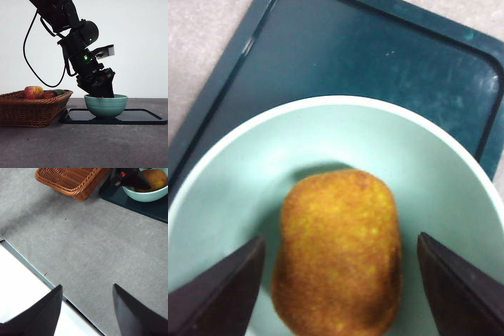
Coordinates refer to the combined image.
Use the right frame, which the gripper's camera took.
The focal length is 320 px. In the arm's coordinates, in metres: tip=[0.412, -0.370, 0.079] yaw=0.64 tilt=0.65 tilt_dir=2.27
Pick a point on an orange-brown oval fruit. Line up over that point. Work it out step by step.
Orange-brown oval fruit: pixel (339, 251)
Where the gripper would land: (345, 243)
Error right in the picture ~ -0.002 m
Error up in the picture ~ -0.004 m
Picture right, in the arm's axes = (cos(yaw), sin(yaw)) = (cos(0.64), sin(0.64)) = (0.802, 0.597)
Picture up, in the arm's axes = (-sin(yaw), cos(yaw)) = (-0.597, 0.802)
Move = error right * picture right + error up * picture up = -0.002 * (0.802, 0.597) + (-0.004) * (-0.597, 0.802) = (0.001, -0.004) m
Target = tip + move = (0.412, -0.370) + (0.001, -0.004) = (0.413, -0.374) m
Length of the move = sqrt(0.001**2 + (-0.004)**2) = 0.004 m
Lined up to begin with (within 0.02 m)? 0.004 < 0.02, so yes
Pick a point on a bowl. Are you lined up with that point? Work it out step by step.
Bowl: pixel (451, 194)
Where the gripper would land: (345, 243)
Error right in the picture ~ 0.042 m
Error up in the picture ~ 0.018 m
Picture right, in the arm's axes = (cos(yaw), sin(yaw)) = (cos(0.64), sin(0.64)) = (0.802, 0.597)
Picture up, in the arm's axes = (-sin(yaw), cos(yaw)) = (-0.597, 0.802)
Move = error right * picture right + error up * picture up = 0.042 * (0.802, 0.597) + 0.018 * (-0.597, 0.802) = (0.023, 0.040) m
Target = tip + move = (0.412, -0.370) + (0.023, 0.040) = (0.435, -0.330) m
Length of the move = sqrt(0.023**2 + 0.040**2) = 0.046 m
Lined up (within 0.02 m)? 0.046 >= 0.02, so no
